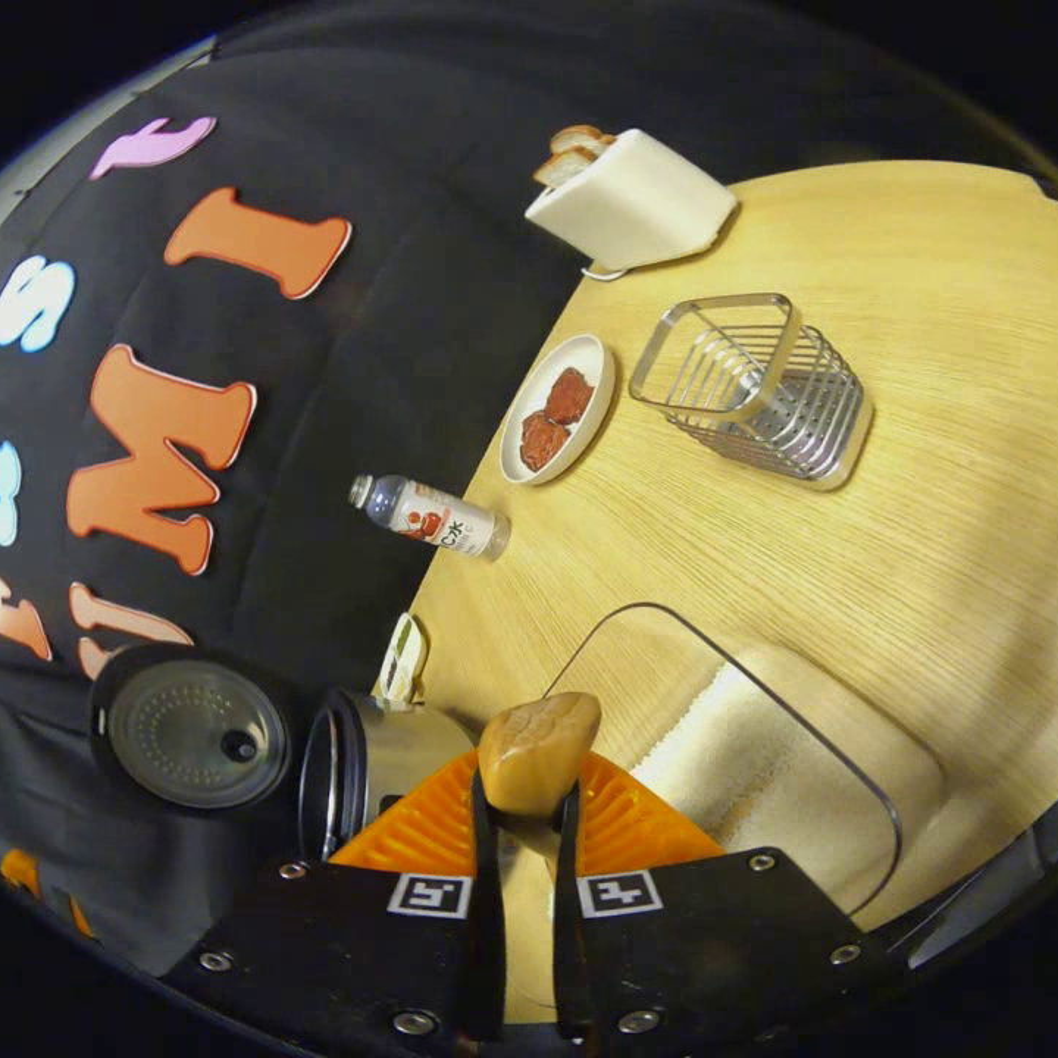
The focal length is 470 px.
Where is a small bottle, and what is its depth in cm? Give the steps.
Pixel: (429, 517)
Edges: (352, 489), (504, 540)
Size in pixels = sqrt((504 - 352)^2 + (540 - 489)^2) = 160 px
Actual size ≈ 18.0 cm
Distance from the camera = focal length * actual size / size in pixels = 470 * 18.0 / 160 = 52.9 cm
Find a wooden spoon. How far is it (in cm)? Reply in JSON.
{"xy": [538, 753], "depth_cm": 10.0}
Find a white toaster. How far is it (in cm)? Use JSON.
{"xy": [626, 199], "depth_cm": 30.5}
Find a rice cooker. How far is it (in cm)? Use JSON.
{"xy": [369, 750], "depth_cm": 27.7}
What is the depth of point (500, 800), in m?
0.099
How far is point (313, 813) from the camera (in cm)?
36.6
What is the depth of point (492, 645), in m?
0.495
